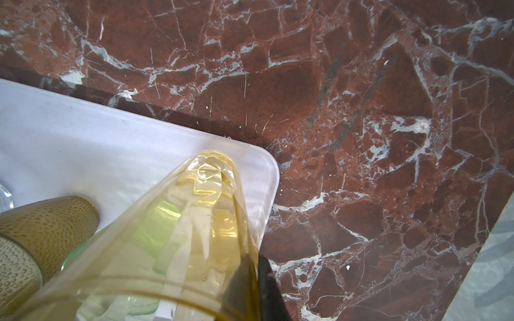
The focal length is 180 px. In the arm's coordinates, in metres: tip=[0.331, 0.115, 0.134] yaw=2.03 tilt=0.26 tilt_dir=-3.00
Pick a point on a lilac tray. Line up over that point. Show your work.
Lilac tray: at (83, 144)
Going straight down, the gripper lands at: (243, 184)
Offset right in the picture: about -0.170 m
Offset up in the picture: about 0.045 m
Picture right, in the arm's axes = (cos(yaw), sin(yaw)) = (cos(2.03), sin(2.03)) = (-0.443, 0.896)
Picture up, in the arm's axes = (-sin(yaw), cos(yaw)) = (-0.896, -0.443)
Move = offset right * picture right + offset up * picture up = -0.170 * (-0.443, 0.896) + 0.045 * (-0.896, -0.443) = (0.035, -0.172) m
New position = tip + move = (0.331, 0.115) + (0.035, -0.172) = (0.366, -0.057) m
Distance to move = sqrt(0.035^2 + (-0.172)^2) = 0.176 m
Already lined up (within 0.02 m)? 0.176 >= 0.02, so no
